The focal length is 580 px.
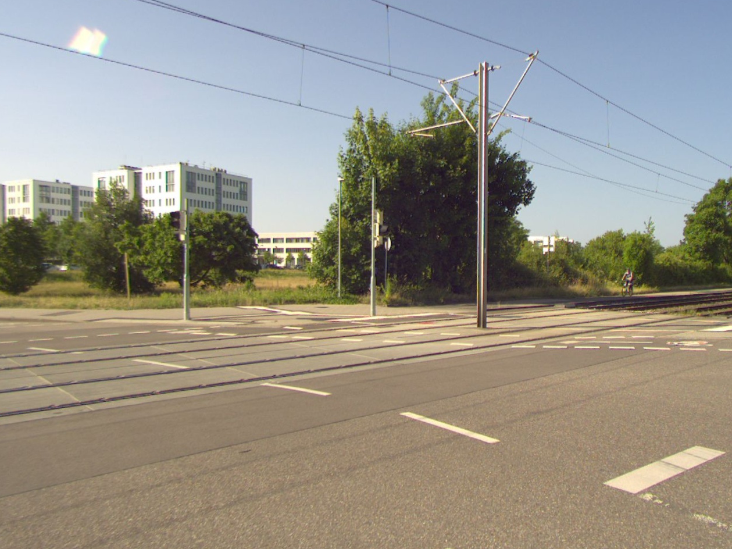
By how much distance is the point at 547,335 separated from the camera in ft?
45.8

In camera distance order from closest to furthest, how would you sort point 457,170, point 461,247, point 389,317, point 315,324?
point 315,324 → point 389,317 → point 457,170 → point 461,247

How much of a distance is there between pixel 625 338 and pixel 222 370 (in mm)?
8920

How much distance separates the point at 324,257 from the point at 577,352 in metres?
18.0

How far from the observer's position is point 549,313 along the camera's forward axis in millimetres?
20623

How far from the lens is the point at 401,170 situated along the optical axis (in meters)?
28.8

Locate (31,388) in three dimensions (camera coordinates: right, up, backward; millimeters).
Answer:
(-4490, -1487, -8186)

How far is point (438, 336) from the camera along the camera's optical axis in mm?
14025

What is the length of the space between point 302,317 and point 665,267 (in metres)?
41.4

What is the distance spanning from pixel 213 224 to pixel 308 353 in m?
30.6

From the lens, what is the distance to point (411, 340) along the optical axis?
1323cm

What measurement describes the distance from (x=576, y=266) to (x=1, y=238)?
196ft

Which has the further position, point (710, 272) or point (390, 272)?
point (710, 272)

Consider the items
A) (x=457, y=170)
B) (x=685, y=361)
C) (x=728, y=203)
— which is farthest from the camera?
(x=728, y=203)

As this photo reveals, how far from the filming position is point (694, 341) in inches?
469

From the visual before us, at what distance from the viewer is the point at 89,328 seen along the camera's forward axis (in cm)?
1602

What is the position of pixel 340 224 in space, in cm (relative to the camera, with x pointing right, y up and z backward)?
(-110, 216, -2610)

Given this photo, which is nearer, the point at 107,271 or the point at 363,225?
the point at 363,225

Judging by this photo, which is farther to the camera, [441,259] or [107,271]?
[107,271]

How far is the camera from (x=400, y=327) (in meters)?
16.1

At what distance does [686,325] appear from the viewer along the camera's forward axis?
51.5 ft

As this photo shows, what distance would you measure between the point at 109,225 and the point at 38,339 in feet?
201

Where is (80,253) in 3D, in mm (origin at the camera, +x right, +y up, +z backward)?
(-33238, 2304, -70584)
